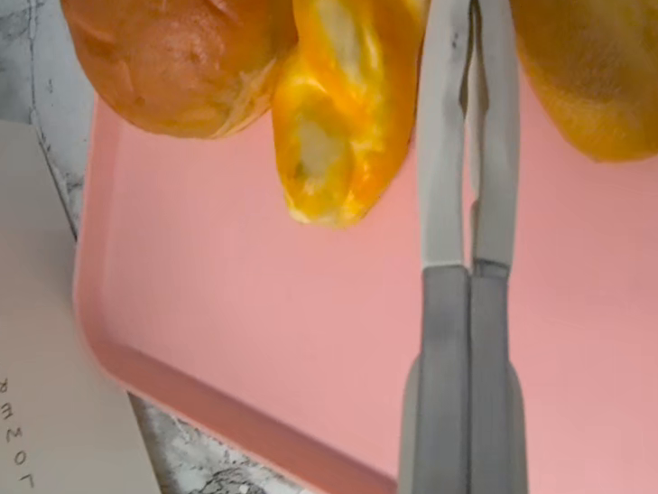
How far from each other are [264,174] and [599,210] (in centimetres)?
13.3

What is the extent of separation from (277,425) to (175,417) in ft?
0.201

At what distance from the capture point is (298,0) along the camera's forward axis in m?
0.202

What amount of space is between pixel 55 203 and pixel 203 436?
12.9cm

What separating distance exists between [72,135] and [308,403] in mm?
169

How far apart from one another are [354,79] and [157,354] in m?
0.160

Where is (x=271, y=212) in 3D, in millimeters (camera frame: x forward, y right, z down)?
(253, -20, -13)

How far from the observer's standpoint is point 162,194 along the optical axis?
285 millimetres

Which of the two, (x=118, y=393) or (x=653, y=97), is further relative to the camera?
(x=118, y=393)

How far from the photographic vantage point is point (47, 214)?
1.063 ft

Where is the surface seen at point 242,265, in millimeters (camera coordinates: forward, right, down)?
(263, -32, 7)

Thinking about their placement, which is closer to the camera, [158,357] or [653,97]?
[653,97]

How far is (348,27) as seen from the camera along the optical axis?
0.632ft

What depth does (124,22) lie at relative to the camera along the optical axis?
0.220m

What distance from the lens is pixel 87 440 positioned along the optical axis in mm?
289

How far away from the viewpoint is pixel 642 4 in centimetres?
13.1

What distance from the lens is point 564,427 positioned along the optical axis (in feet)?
0.613

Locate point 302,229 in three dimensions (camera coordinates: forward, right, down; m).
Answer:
(0.244, -0.008, -0.006)

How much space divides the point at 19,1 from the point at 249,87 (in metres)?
0.172

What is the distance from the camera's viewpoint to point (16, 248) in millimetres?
306
